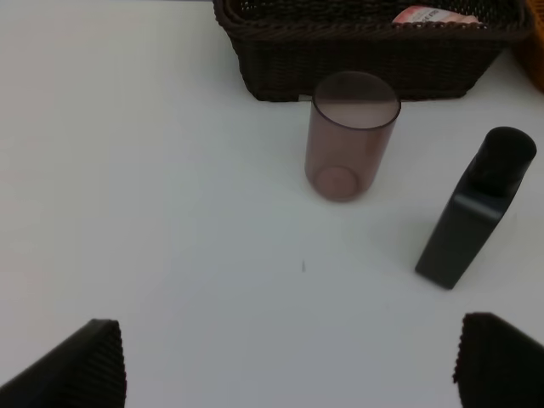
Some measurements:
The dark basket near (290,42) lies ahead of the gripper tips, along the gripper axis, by 36.9 centimeters.
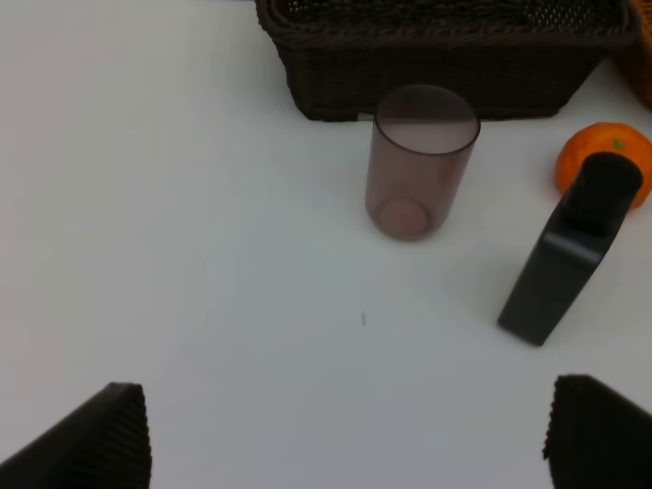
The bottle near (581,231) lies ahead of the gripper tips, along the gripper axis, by 21.1 centimeters.
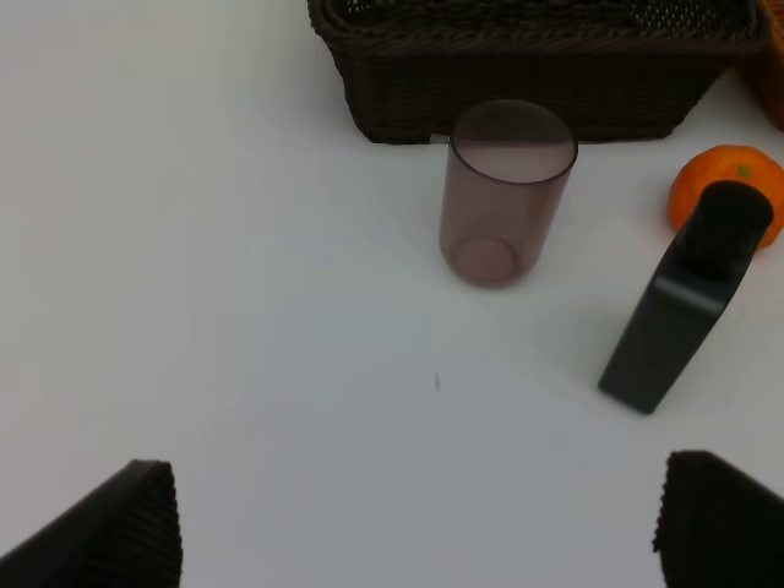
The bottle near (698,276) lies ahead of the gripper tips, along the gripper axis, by 21.1 centimeters.
